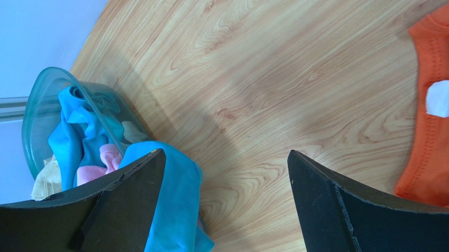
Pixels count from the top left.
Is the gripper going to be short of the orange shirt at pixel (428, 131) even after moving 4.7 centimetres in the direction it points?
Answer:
Nope.
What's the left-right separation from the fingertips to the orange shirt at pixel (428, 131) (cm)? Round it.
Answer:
My estimate is 16 centimetres to the right.
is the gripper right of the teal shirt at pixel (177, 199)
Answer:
Yep.
